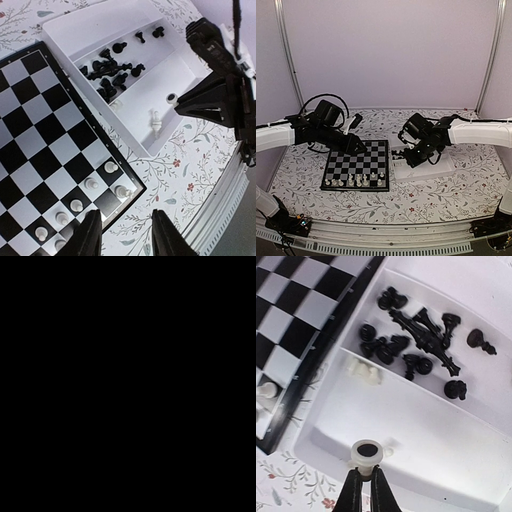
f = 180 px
[request] How far away from the fingertips is the tray located at 432,437?
A. 6.6 cm
B. 14.2 cm
C. 4.5 cm
D. 9.7 cm
[reply] D. 9.7 cm
